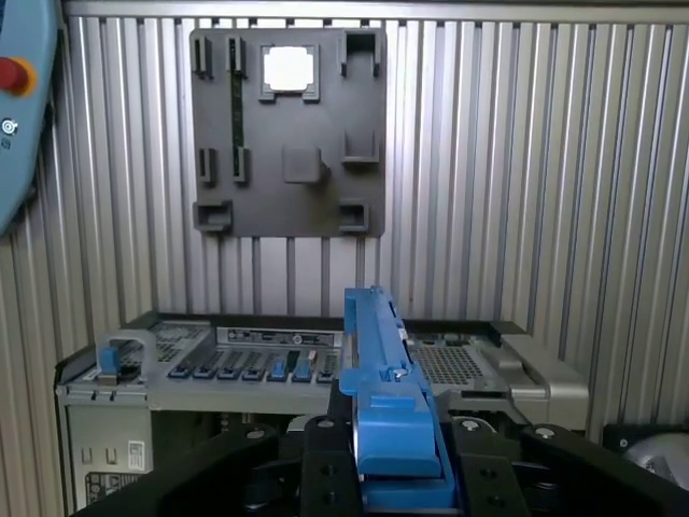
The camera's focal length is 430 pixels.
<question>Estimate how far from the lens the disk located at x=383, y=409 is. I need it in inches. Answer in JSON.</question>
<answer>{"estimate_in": 4.4}</answer>
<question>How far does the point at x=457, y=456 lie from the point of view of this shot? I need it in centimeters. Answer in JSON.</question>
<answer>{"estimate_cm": 10.1}</answer>
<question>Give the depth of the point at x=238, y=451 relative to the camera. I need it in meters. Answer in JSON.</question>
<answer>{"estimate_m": 0.102}</answer>
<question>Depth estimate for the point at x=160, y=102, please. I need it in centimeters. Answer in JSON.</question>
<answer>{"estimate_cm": 45.9}</answer>
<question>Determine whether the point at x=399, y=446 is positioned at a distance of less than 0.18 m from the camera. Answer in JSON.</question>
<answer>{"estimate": true}</answer>
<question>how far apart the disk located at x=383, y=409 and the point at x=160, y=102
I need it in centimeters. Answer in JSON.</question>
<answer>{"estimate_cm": 45.7}</answer>
